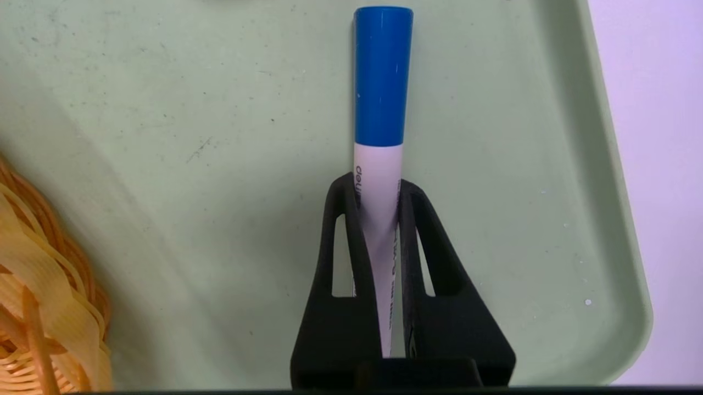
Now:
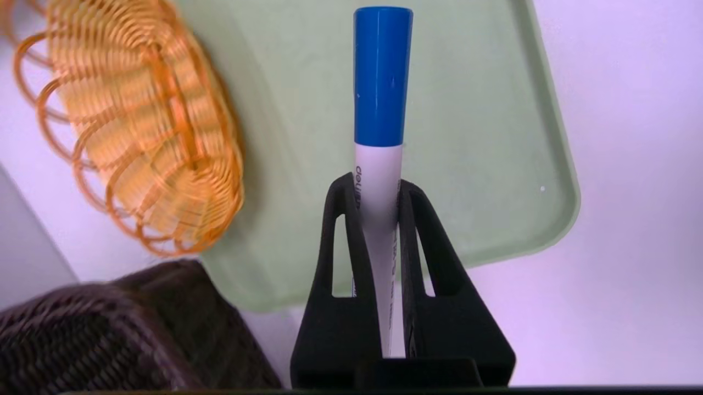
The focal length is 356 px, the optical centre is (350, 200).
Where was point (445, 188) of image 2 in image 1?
hidden
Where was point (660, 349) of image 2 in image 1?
out of view
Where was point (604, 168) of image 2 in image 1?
[673, 267]
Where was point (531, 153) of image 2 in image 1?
[577, 260]
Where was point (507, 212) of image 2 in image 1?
[541, 339]
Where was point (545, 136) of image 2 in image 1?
[596, 235]
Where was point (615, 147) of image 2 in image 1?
[690, 240]
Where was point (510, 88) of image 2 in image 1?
[546, 172]
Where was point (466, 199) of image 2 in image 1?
hidden
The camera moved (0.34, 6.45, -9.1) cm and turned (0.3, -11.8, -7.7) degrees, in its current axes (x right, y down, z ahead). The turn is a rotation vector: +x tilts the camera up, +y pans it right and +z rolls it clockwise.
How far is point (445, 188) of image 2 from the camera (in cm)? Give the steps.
Same point in image 1: hidden, so can't triangulate
Estimated depth ≈ 22.6 cm
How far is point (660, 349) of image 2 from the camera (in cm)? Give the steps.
Same point in image 1: out of view, so can't triangulate
Estimated depth ≈ 22.9 cm
